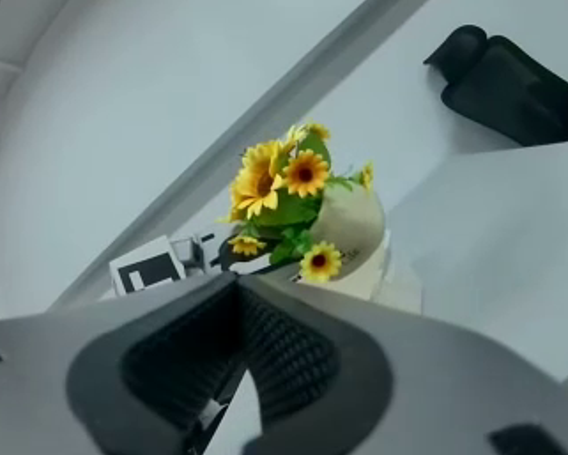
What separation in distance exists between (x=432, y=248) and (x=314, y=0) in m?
1.002

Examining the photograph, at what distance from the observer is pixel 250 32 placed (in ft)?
2.958

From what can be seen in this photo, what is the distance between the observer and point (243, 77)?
950mm

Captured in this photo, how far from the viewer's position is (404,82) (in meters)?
0.989

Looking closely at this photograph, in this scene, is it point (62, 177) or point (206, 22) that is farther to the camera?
point (62, 177)

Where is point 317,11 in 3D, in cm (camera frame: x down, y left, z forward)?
(-84.2, -16.3, 84.4)

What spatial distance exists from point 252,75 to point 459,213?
0.869 m

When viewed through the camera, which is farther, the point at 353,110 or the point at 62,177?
the point at 62,177

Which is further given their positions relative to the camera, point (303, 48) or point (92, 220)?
point (92, 220)

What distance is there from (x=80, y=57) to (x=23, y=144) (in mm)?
743

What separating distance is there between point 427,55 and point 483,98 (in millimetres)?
321

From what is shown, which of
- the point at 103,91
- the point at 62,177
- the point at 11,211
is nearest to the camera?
the point at 103,91

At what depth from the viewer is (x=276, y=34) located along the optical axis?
35.05 inches

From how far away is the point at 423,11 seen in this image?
892 millimetres

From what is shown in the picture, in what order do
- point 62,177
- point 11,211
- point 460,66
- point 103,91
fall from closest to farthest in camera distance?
point 460,66
point 103,91
point 62,177
point 11,211

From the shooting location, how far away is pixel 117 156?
111.9 centimetres

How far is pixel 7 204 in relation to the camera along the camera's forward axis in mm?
1352

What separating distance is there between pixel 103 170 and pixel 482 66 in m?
1.791

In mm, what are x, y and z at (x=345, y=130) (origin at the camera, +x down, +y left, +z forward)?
(-396, -269, 1069)

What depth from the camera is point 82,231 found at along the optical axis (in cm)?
124.4

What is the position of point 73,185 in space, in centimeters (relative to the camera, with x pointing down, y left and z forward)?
(-16.9, 114.3, 120.1)

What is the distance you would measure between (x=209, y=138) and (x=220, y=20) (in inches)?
21.42

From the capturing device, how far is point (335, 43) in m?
0.963
